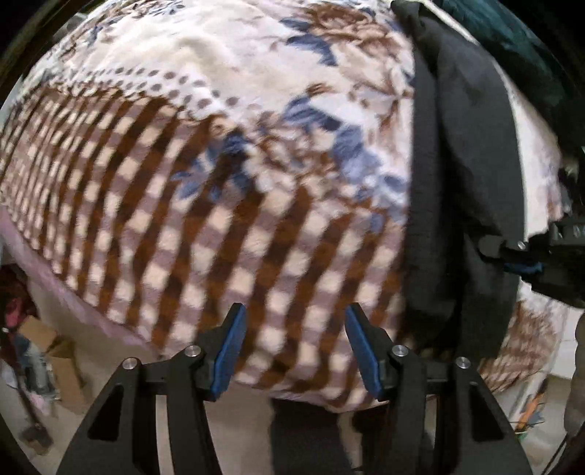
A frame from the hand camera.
The bed blanket at <182, 183> — depth? Roughly is fine. Write numbers in words.

Fourteen centimetres.

how far is the bed blanket at <182, 183> from the point at <142, 223> in real life
Roughly is fine. Write numbers in words.

Four centimetres.

The point at <269, 281> — depth? Roughly is fine. Write numbers in words.

Fifteen centimetres.

Looking at this photo, what's the depth of the point at <278, 224>? Roughly is fine. Write numbers in words.

Fifteen centimetres.

Estimate the camera's range to the point at <153, 206>. Roughly is fine. Write numbers in words.

Fourteen centimetres.

At what distance from the camera does the point at <142, 223> appear? Roughly is fine. Write numbers in words.

Fourteen centimetres.

Now find how far the point at <288, 235> is from the point at <111, 228>. Roughly is fine. Write numbers in words.

Fourteen centimetres.

The point at <225, 307> — depth? Roughly is fine. Write numbers in words.

Fourteen centimetres.

